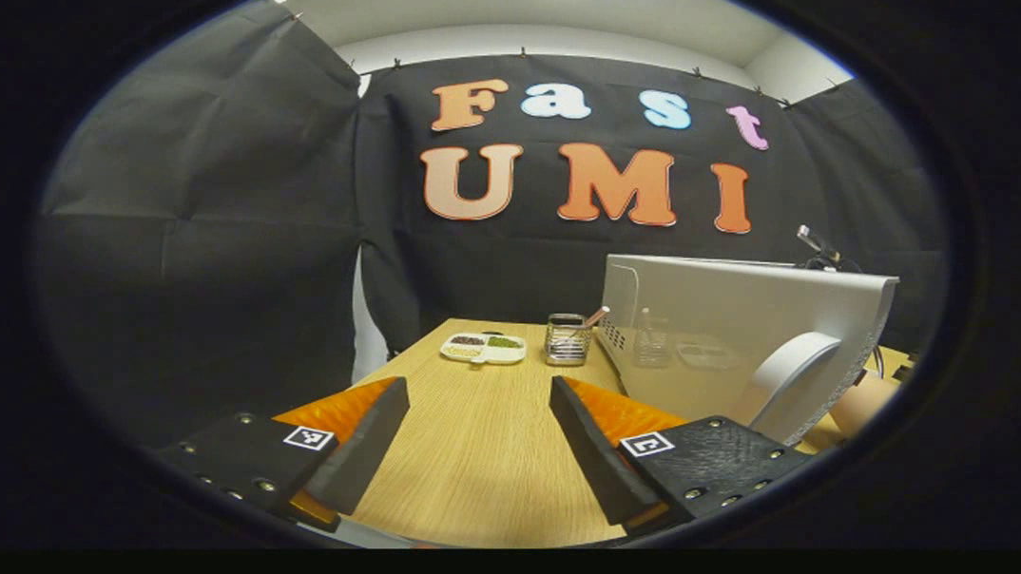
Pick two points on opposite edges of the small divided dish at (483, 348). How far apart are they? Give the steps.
True span ≈ 17.2 cm
Edge pixels: (440, 348), (526, 348)
Apparent span = 526 - 440 = 86 px
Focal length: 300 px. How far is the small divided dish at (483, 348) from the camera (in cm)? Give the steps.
Depth = focal length · true span / apparent span = 300 · 17.2 / 86 = 60.0 cm
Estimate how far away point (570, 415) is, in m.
0.113
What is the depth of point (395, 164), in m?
1.055
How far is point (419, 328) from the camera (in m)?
1.097
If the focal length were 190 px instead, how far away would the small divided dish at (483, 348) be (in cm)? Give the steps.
Depth = focal length · true span / apparent span = 190 · 17.2 / 86 = 38.0 cm
